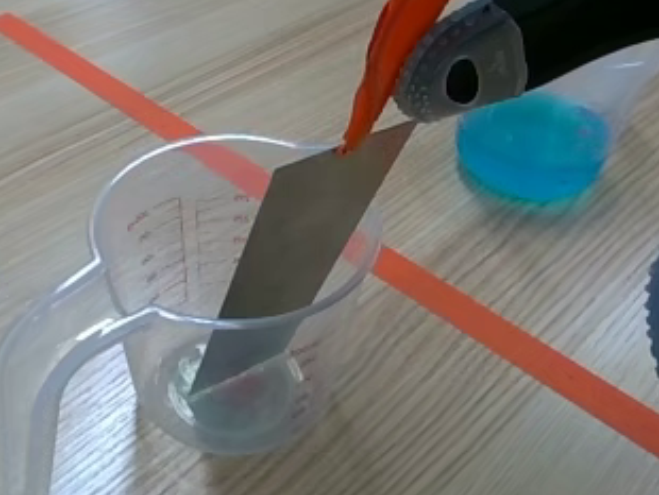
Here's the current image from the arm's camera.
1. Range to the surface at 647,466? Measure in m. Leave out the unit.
0.318
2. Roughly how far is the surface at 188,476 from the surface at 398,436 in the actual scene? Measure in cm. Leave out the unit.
7.9
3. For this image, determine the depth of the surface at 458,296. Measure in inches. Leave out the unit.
14.8
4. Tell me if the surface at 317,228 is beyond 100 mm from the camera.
yep
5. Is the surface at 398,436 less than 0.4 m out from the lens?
yep
